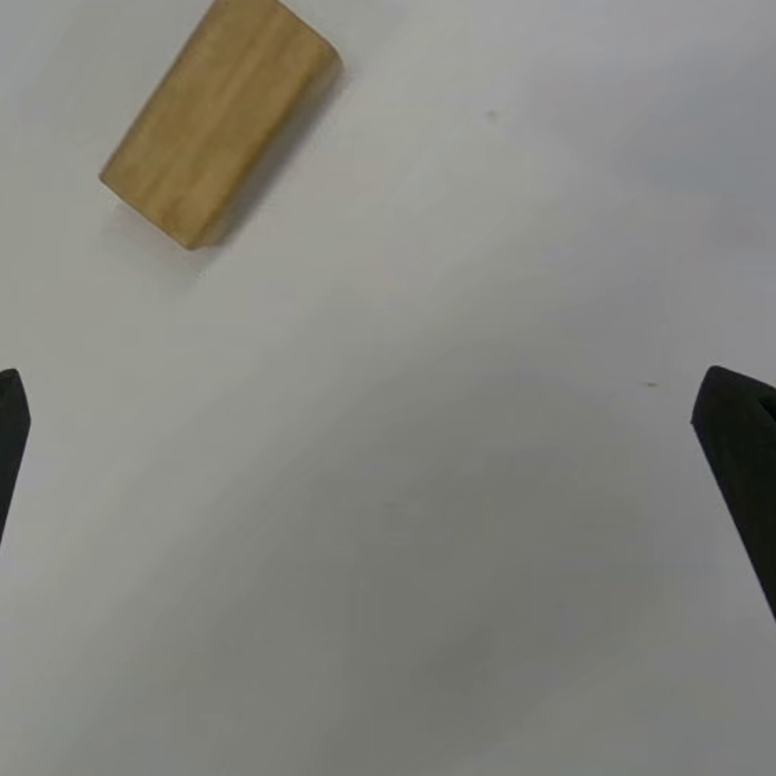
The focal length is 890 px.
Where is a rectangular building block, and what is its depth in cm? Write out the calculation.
Location: (256, 63)
Edge pixels: (144, 217), (291, 13)
Span in pixels = √((291 - 144)² + (217 - 13)²) = 251 px
Physical span ≈ 5.9 cm
Depth = focal length · physical span / span in pixels = 890 · 5.9 / 251 = 20.9 cm
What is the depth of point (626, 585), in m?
0.255
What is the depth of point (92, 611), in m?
0.280
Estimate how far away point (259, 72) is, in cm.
20.7
